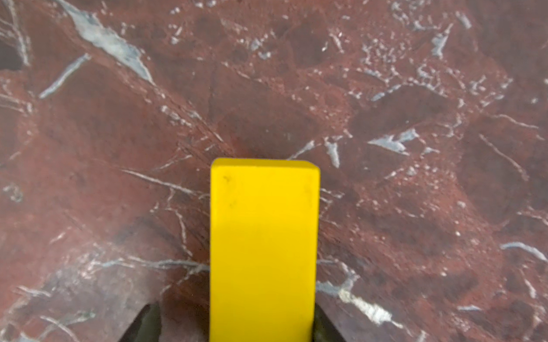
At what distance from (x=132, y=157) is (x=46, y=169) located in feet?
0.10

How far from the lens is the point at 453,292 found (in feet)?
0.39

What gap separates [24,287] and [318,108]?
12.0cm

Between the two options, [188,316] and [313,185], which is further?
[188,316]

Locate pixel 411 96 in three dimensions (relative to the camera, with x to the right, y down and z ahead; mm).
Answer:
(46, -25, 109)

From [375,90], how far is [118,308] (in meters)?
0.12

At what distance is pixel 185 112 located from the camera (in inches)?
3.85

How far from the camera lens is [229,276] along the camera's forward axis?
8.2 cm

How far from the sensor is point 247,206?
80 millimetres

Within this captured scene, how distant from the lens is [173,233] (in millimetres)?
101

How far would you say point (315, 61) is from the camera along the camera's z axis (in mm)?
103

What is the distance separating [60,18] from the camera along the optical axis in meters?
0.09

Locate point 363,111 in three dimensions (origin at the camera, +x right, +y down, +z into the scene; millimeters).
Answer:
(30, -20, 107)

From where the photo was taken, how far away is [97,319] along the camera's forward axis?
100 mm

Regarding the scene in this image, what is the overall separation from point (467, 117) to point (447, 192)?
26 millimetres

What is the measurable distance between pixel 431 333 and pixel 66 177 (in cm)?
14.0

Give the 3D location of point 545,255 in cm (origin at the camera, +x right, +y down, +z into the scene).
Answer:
(9.5, 2.8, 12.3)

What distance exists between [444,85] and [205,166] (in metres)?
0.09

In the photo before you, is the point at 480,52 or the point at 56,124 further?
the point at 480,52

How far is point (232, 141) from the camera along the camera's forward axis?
101 millimetres

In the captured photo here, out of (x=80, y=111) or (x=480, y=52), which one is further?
(x=480, y=52)
